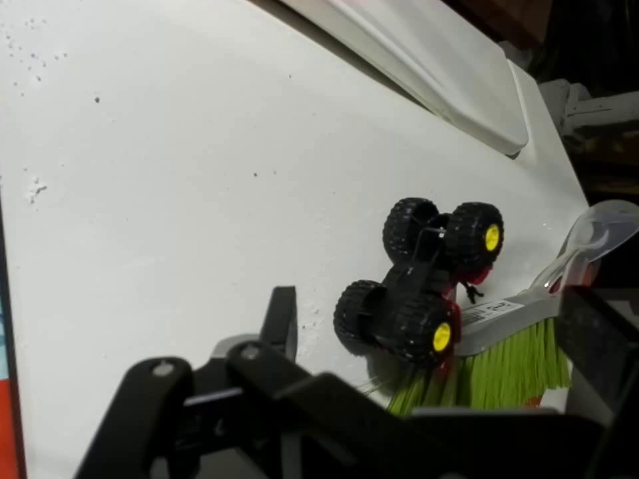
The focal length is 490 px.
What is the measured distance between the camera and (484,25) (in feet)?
1.584

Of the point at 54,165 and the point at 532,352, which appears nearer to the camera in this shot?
the point at 54,165

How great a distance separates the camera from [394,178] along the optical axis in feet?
0.838

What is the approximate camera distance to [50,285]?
171 millimetres

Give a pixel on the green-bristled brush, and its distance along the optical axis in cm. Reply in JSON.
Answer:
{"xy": [512, 362], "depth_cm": 27.1}

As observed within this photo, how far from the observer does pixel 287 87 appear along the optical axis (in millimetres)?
217

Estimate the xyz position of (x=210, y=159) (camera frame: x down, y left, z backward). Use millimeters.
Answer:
(-32, 44, -199)

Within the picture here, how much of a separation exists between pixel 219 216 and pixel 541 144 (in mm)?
278

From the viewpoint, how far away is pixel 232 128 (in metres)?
0.204

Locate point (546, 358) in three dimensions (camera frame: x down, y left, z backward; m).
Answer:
(0.075, -0.142, -0.300)

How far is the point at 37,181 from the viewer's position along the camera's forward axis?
0.167m

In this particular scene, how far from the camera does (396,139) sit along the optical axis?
25.5cm

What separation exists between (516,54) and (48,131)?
1.584 ft

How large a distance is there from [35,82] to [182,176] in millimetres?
56

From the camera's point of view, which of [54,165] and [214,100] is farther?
[214,100]

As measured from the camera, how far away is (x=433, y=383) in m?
0.241

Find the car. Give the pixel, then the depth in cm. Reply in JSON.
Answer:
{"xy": [409, 287], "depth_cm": 22.7}

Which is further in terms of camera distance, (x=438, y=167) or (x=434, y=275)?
(x=438, y=167)

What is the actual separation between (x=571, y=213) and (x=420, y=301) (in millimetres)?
217
